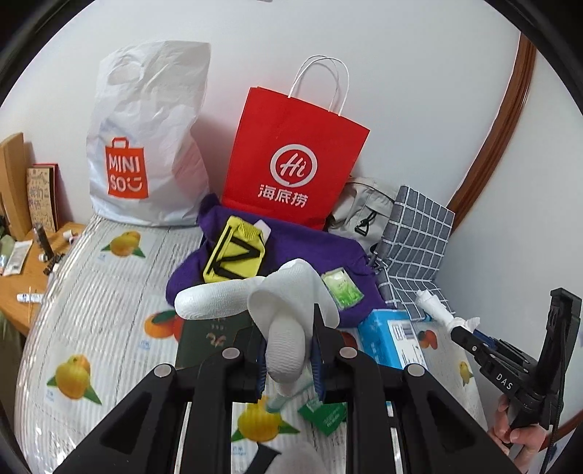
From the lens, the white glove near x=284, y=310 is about 0.09 m away.
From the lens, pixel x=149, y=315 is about 0.26 m away.
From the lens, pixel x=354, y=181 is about 0.46 m away.
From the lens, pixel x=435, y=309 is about 0.22 m away.
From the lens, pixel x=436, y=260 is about 0.53 m away.
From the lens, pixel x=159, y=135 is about 0.24 m away.
